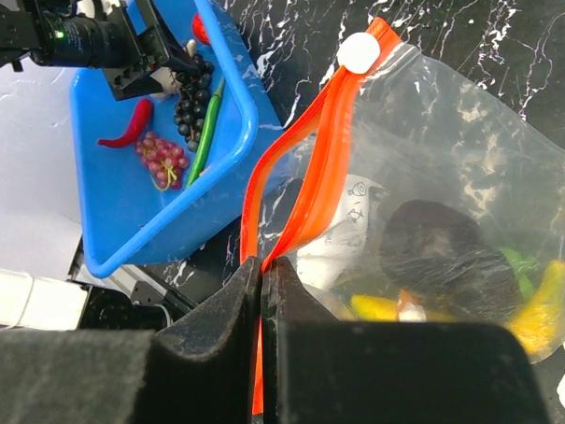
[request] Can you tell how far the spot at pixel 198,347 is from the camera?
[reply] 6.7 cm
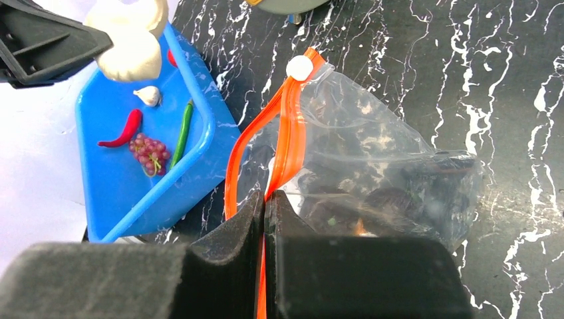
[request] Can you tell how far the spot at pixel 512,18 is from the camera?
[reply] 32.4 cm
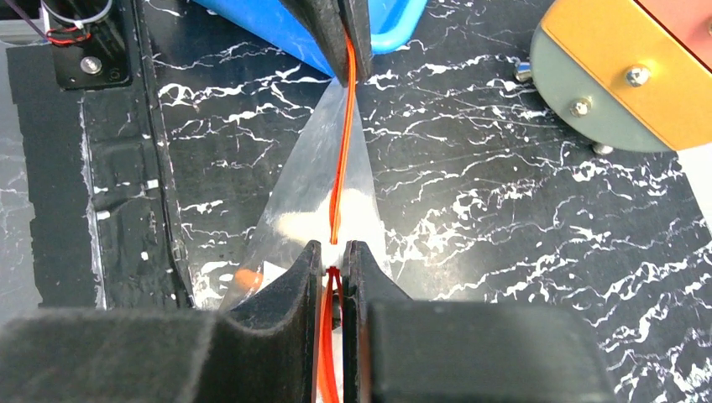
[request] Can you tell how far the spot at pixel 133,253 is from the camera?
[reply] 36.3 cm
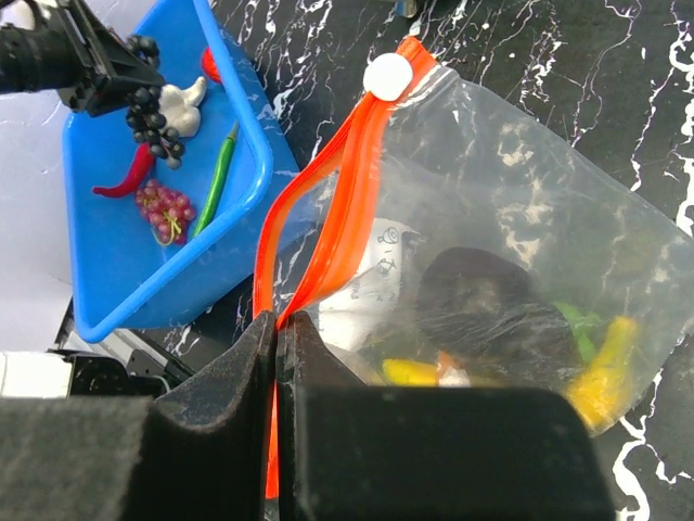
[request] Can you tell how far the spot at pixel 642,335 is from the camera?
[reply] 32.5 cm
